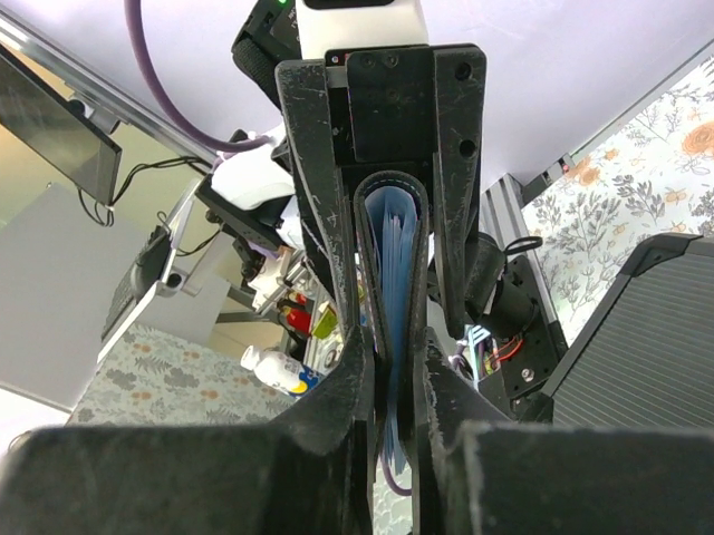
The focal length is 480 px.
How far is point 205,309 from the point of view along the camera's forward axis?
2.637m

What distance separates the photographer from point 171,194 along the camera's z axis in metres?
0.850

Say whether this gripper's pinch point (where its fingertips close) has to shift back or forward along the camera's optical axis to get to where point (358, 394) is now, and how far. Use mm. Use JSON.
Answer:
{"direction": "back", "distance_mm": 61}

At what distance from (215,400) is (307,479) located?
2.423 meters

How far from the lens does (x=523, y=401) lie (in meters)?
0.493

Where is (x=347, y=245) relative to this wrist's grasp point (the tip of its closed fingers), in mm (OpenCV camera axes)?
(-16, -29, 53)

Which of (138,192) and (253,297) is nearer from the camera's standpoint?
(138,192)

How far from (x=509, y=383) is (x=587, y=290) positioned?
135 millimetres

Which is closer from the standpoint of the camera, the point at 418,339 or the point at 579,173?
the point at 418,339

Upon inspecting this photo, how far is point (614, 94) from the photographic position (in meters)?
0.687

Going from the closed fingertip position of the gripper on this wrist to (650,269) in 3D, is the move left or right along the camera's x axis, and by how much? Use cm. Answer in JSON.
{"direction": "right", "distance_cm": 20.7}

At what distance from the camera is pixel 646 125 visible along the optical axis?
572mm

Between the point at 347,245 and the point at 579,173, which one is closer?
the point at 347,245

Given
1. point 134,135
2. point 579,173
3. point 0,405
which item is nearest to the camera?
point 579,173

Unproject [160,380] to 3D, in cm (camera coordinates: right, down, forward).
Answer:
(-87.2, 50.6, 221.8)

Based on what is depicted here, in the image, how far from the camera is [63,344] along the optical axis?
79.34 inches

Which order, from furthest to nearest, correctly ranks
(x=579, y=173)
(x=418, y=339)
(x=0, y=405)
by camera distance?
(x=0, y=405), (x=579, y=173), (x=418, y=339)

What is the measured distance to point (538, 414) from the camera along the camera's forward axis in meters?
0.346

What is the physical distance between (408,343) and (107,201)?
2.748ft

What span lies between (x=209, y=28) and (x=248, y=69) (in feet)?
1.447

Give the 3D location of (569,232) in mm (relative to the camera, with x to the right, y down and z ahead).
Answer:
(268, -44, 586)

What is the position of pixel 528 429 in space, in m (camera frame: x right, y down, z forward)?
(0.012, 0.011, 0.032)

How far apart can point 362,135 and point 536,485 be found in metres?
0.200

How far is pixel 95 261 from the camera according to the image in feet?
7.537

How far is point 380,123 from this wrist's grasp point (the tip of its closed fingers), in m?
0.107

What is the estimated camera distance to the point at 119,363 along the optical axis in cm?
217.0

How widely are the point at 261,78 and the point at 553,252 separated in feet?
1.411
